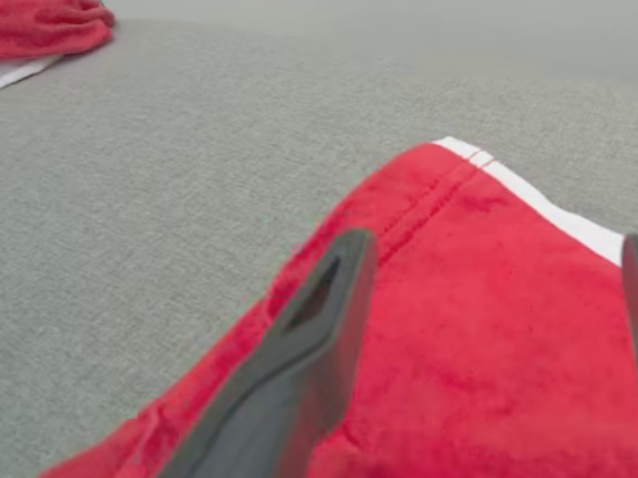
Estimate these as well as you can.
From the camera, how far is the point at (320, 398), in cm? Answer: 8.3 centimetres.
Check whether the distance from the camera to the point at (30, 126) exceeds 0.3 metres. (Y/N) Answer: Y.
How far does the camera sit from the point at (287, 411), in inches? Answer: 3.0 inches.
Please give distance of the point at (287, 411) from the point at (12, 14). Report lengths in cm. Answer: 47.6 centimetres.
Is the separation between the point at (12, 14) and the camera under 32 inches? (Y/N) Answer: Y.
